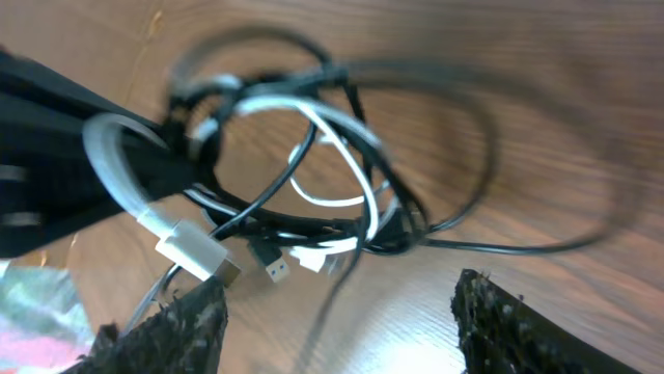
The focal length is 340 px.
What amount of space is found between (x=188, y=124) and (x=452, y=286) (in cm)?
21.8

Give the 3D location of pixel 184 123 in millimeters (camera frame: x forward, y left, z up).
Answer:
(149, 64, 28)

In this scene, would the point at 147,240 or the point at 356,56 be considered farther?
the point at 147,240

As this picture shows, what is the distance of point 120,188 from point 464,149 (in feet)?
0.798

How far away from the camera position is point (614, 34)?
229mm

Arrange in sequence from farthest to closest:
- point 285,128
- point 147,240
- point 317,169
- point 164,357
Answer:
point 147,240
point 285,128
point 317,169
point 164,357

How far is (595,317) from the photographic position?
20.3 centimetres

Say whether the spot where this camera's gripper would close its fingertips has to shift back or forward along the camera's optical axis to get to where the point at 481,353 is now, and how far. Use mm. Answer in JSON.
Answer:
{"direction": "back", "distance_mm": 24}

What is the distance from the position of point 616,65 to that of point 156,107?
28.57 inches

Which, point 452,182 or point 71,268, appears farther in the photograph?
point 71,268

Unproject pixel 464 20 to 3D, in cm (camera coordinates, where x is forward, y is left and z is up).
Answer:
(30.1, -12.2, 14.8)

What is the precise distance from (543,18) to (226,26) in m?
0.490

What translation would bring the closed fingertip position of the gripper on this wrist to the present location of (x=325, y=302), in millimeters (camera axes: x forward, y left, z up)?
(233, 3, -79)

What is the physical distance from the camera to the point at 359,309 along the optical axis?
0.304 meters

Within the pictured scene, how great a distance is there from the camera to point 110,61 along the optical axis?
77.0 cm

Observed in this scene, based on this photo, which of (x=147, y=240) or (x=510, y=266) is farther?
(x=147, y=240)

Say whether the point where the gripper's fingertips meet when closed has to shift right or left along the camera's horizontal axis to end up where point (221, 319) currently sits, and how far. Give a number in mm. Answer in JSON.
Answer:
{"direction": "left", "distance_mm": 31}

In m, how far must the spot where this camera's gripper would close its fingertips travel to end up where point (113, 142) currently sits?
0.104

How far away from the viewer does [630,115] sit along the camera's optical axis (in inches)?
8.43

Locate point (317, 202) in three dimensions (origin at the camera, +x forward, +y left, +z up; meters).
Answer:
(0.360, 0.012, -0.018)

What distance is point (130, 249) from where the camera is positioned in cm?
62.4

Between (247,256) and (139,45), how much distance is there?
0.670m

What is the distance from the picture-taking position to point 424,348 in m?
0.261

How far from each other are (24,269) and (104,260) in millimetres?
280

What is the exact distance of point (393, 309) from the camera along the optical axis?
11.18 inches

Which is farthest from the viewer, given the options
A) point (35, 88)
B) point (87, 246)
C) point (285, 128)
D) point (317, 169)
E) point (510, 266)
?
point (87, 246)

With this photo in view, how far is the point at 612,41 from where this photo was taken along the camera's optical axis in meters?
0.229
